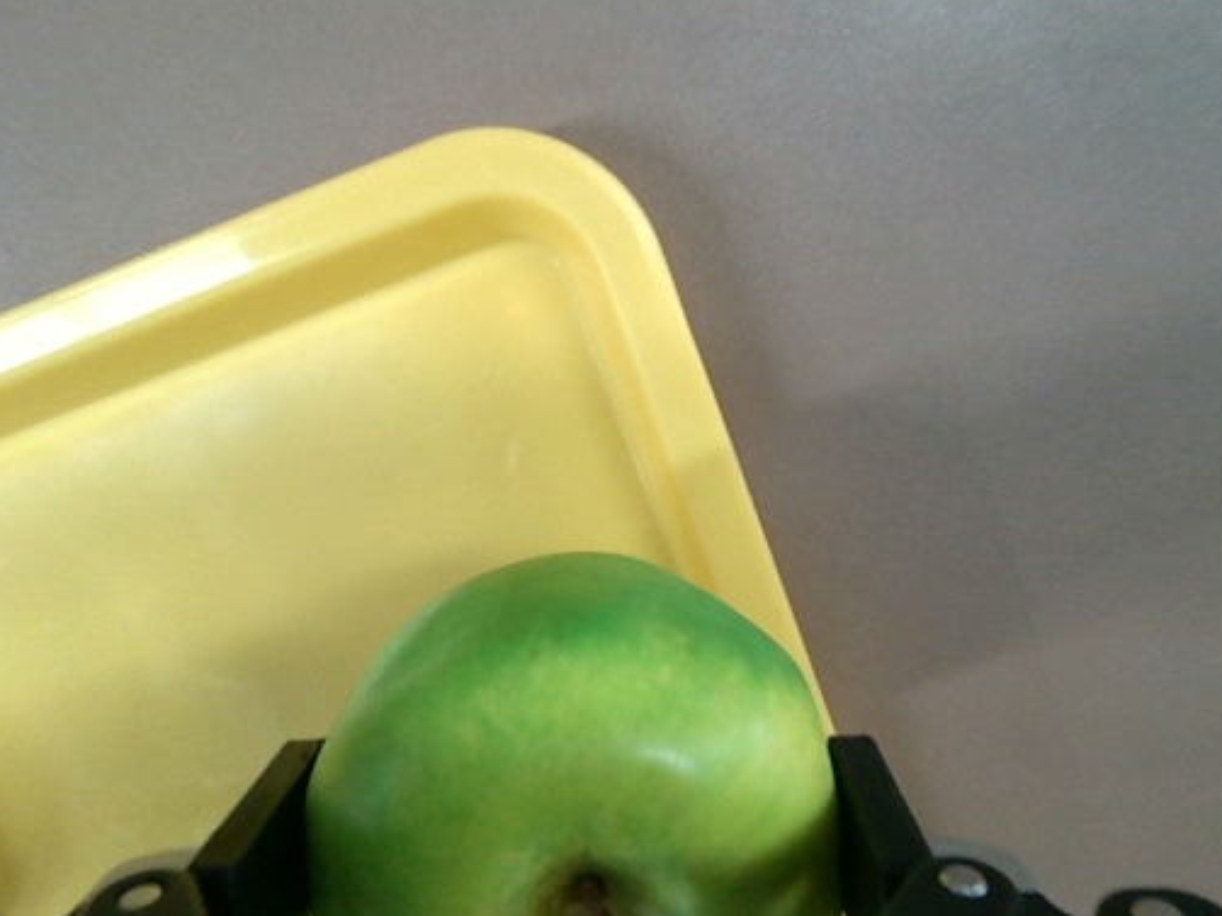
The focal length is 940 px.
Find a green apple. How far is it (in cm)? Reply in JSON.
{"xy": [574, 795], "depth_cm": 11.9}
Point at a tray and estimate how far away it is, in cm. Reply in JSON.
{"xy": [159, 496], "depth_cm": 23.1}
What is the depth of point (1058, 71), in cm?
21.2
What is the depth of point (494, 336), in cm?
22.0
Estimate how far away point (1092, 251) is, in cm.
22.0
